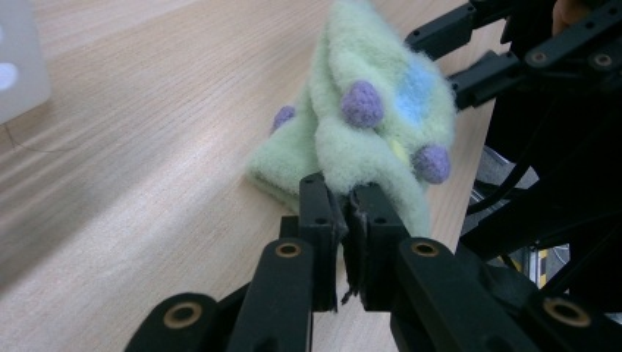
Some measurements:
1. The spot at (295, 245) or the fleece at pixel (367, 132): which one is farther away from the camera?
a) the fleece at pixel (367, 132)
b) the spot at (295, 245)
a)
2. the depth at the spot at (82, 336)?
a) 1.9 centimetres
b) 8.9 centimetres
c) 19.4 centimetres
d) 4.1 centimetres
b)
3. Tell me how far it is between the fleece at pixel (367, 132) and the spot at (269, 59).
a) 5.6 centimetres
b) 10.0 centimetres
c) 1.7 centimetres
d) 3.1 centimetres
b)
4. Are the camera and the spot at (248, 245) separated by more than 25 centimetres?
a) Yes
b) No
b)
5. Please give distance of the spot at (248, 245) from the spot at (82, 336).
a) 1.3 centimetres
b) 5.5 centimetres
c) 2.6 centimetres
b)
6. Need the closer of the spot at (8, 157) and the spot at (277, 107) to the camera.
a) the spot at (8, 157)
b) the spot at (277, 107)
a)
